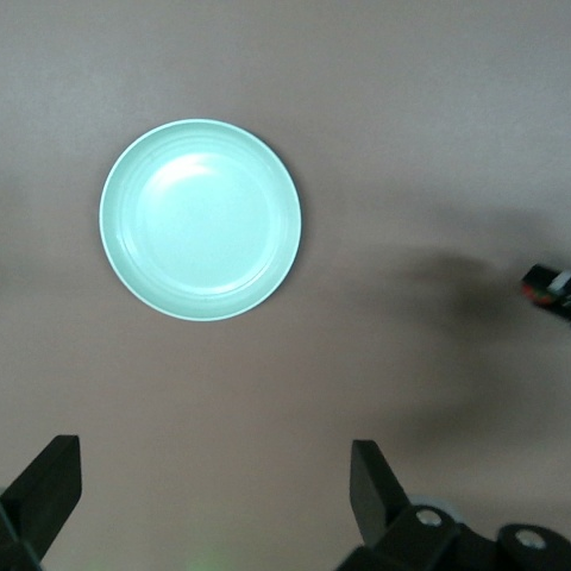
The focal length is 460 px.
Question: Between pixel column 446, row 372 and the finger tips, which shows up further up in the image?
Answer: pixel column 446, row 372

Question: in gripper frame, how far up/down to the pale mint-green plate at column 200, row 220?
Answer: 4.2 in up

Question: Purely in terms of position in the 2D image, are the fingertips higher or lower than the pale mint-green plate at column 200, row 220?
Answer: lower

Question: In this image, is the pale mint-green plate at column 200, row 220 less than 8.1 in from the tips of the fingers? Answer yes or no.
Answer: no

